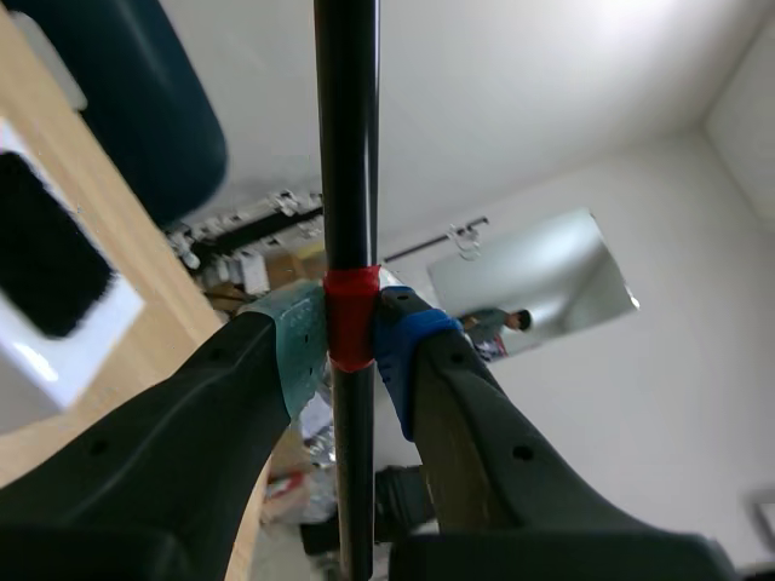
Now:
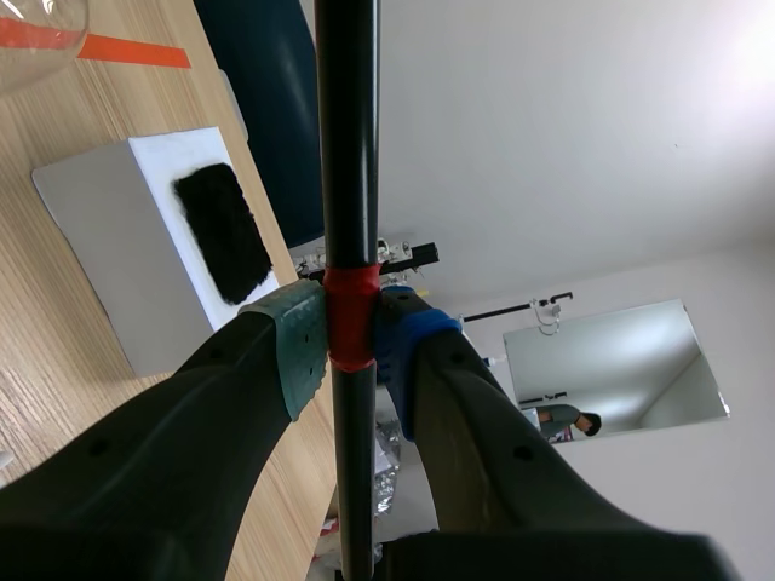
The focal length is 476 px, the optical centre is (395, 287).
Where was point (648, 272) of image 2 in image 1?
[554, 183]
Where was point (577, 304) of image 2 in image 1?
[493, 227]
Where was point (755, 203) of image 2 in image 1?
[642, 103]
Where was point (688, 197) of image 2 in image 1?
[583, 104]
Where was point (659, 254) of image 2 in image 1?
[562, 164]
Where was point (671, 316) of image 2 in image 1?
[579, 223]
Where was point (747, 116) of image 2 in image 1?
[629, 15]
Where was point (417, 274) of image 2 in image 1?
hidden
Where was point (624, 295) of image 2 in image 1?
[534, 209]
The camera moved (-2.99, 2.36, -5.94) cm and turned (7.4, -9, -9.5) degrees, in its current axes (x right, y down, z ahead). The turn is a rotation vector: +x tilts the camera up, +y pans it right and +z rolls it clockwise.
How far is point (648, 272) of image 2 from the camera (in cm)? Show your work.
In image 1: (554, 183)
Lens distortion: small
Corrected for the turn = (554, 183) rotated by (-7.4, 9, 9.5) degrees = (650, 276)
Shift in y = 276 - 272 = 4 px, too small to triangulate
Estimated depth ~ 277.0 cm
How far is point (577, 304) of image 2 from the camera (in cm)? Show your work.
In image 1: (493, 227)
Lens distortion: small
Corrected for the turn = (493, 227) rotated by (-7.4, 9, 9.5) degrees = (577, 311)
Shift in y = 311 - 304 = 7 px, too small to triangulate
Estimated depth ~ 282.7 cm
